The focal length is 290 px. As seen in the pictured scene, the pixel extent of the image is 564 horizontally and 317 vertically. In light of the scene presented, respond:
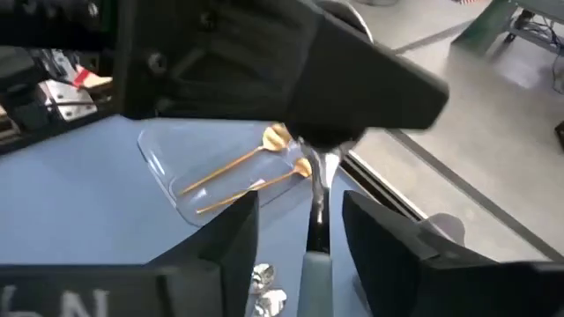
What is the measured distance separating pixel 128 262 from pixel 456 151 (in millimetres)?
1840

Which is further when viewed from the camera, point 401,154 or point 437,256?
point 401,154

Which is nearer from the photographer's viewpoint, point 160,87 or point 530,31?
point 160,87

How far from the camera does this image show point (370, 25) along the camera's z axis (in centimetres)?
263.7

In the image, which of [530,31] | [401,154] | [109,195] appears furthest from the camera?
[530,31]

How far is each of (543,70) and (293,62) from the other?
3.241m

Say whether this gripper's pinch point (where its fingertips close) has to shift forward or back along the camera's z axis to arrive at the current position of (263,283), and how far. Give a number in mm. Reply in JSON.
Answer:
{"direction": "forward", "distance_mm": 236}

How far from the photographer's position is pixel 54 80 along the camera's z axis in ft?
1.612

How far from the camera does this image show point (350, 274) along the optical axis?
36.8 cm

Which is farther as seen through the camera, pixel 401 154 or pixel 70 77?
pixel 401 154

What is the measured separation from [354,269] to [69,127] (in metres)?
0.500

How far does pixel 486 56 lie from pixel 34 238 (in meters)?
3.093

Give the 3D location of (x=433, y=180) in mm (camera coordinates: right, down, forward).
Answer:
(828, 131, 1545)

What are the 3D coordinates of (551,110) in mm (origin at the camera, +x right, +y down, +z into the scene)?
(1935, -323, 2024)

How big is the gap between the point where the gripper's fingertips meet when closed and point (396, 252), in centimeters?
4.3

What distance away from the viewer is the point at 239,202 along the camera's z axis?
0.092 m

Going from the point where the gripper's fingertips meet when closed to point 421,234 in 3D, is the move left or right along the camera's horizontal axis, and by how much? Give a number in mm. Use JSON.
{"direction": "right", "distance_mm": 25}

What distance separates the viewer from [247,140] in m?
0.495

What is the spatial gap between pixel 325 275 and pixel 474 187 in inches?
70.50

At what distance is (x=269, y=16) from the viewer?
7.0 cm

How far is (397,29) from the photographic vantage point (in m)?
2.615

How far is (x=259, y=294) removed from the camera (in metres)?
0.341

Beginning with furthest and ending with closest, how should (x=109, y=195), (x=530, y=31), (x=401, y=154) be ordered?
(x=530, y=31), (x=401, y=154), (x=109, y=195)

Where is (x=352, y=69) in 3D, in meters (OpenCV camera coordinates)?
(0.018, -0.021, 0.069)

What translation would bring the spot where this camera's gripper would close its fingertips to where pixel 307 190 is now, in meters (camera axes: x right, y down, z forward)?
(0.031, 0.035, 0.333)

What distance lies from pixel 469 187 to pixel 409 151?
358 mm

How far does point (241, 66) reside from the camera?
7.7 cm
